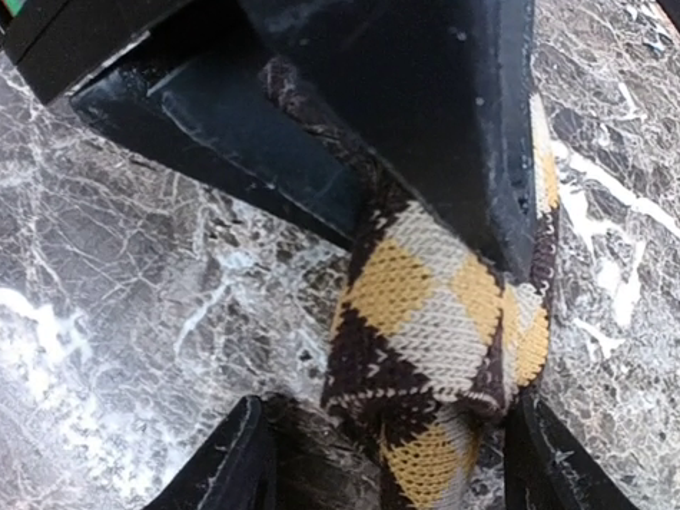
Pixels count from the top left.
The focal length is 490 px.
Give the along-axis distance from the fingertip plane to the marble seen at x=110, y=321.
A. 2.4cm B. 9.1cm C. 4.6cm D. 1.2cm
D. 1.2cm
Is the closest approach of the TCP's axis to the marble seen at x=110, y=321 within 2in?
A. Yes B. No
B. No
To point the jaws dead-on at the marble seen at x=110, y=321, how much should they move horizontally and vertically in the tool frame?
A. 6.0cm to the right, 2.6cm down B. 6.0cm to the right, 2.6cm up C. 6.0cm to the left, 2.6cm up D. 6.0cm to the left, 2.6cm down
C. 6.0cm to the left, 2.6cm up
